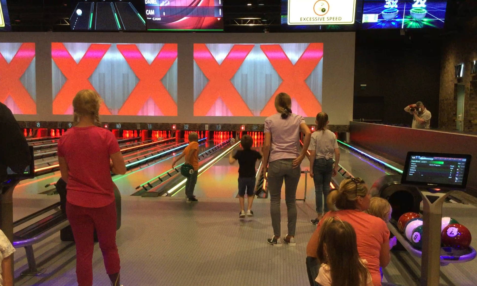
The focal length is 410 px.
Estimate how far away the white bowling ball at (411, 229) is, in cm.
252.9
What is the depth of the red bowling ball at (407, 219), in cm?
272.7
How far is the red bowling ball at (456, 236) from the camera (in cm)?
236.5
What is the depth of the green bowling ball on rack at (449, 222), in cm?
252.1
